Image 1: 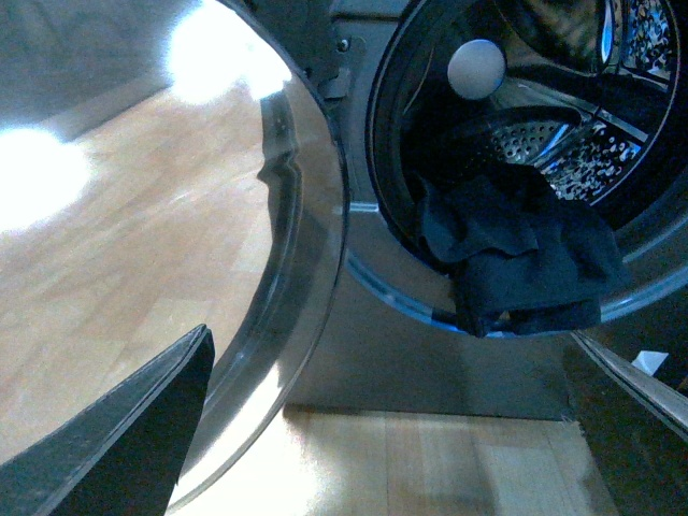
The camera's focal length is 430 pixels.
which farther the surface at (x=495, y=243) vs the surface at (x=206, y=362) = surface at (x=495, y=243)
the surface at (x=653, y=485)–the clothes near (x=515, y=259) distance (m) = 0.444
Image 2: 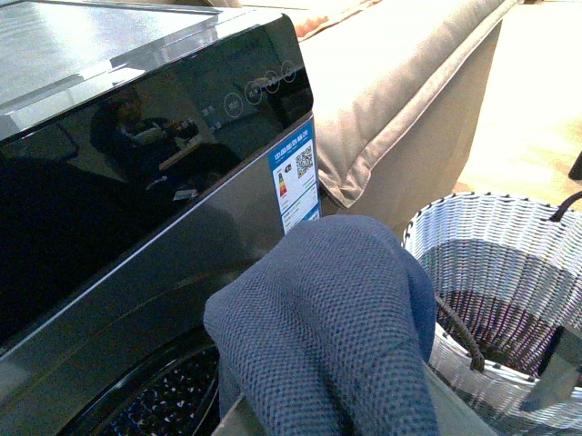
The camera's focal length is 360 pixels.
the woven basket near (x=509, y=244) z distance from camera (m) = 0.840
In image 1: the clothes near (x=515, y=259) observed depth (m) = 0.491
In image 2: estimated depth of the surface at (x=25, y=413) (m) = 0.225
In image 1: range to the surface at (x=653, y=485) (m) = 0.074
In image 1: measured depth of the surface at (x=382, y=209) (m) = 0.493
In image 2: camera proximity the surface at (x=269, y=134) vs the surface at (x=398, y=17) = surface at (x=269, y=134)
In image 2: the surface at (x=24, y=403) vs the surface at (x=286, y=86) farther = surface at (x=286, y=86)
